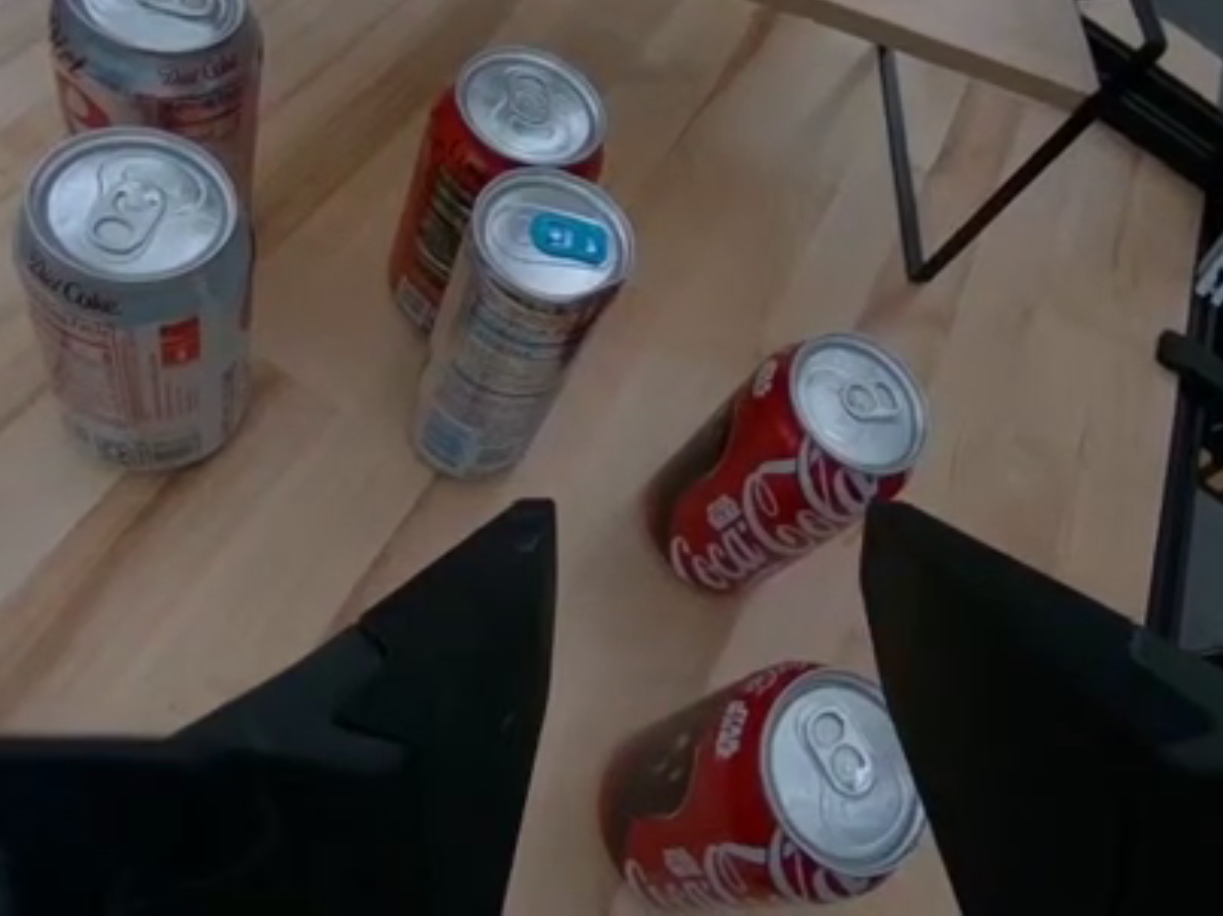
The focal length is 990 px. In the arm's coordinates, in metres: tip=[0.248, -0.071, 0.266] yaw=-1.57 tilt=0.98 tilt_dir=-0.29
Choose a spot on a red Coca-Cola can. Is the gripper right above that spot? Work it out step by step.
Red Coca-Cola can: pixel (757, 793)
Where the gripper would land: (331, 852)
Offset right in the image ≈ 0.092 m
Offset up in the image ≈ 0.005 m
Image right, in the arm's axes = (cos(yaw), sin(yaw)) = (cos(-1.57), sin(-1.57)) = (0.001, -1.000)
Image up, in the arm's axes = (-sin(yaw), cos(yaw)) = (1.000, 0.001)
Move = offset right × image right + offset up × image up = 0.092 × (0.001, -1.000) + 0.005 × (1.000, 0.001) = (0.005, -0.092) m
Target = tip + move = (0.248, -0.071) + (0.005, -0.092) = (0.253, -0.163) m
Length of the move = √(0.005² + (-0.092)²) = 0.092 m
Lined up (within 0.02 m)? 0.092 ≥ 0.02, so no
